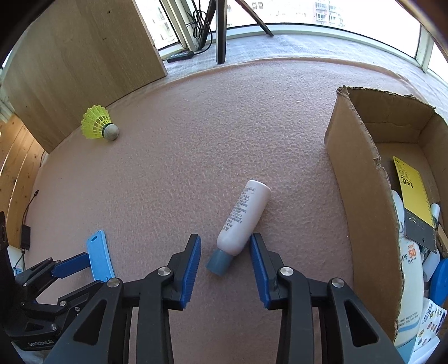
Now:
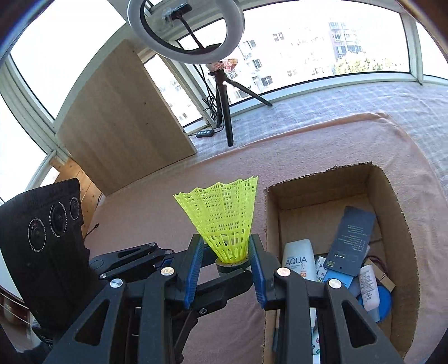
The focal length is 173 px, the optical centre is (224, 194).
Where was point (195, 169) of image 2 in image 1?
[165, 91]
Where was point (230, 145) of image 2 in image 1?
[220, 62]
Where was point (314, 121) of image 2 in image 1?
[333, 57]
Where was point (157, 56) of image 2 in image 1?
out of view
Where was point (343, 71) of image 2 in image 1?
[352, 29]
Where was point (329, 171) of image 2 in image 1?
[406, 98]
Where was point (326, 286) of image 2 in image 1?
on the gripper
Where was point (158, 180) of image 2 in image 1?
[110, 115]
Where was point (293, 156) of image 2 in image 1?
[321, 81]
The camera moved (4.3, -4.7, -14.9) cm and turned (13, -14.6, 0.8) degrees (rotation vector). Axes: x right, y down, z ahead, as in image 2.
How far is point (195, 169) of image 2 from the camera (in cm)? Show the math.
Match in image 1: (165, 91)
Lens distortion: too large to triangulate
Depth by eye ~ 43.8 cm
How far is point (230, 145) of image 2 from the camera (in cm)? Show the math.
Match in image 1: (220, 62)
Lens distortion: too large to triangulate
Depth by eye ~ 42.9 cm
